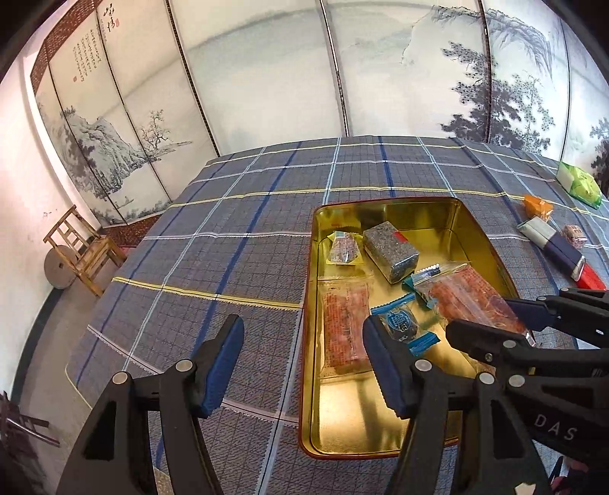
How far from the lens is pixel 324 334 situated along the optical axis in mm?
182

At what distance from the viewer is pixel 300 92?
0.579 meters

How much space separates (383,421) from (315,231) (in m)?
0.181

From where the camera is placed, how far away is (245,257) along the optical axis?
28.8cm

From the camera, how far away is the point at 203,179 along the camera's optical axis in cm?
52.8

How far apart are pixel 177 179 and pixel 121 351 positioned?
3.195 ft

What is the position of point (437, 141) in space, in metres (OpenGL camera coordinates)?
(0.328, 0.287, -0.452)

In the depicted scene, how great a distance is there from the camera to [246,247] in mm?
303

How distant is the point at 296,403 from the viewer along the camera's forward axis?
16.0 centimetres

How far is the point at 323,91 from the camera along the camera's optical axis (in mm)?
565

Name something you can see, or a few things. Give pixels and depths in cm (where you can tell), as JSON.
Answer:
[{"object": "small yellow-edged packet", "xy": [345, 248], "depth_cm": 23.6}, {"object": "blue-white-red long packet", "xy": [560, 253]}, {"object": "wooden chair", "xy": [82, 248]}, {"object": "green bag", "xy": [581, 183]}, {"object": "orange packet", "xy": [539, 206]}, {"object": "small brown snack", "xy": [575, 236]}]

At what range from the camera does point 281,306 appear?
228mm

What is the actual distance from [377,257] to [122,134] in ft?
4.230

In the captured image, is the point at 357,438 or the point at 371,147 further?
the point at 371,147

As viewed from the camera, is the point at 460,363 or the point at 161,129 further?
the point at 161,129

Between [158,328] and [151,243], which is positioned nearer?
[158,328]

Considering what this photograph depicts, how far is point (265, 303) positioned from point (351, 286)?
88mm

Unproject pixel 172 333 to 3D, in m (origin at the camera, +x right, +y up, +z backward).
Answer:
(-0.148, -0.084, -0.227)
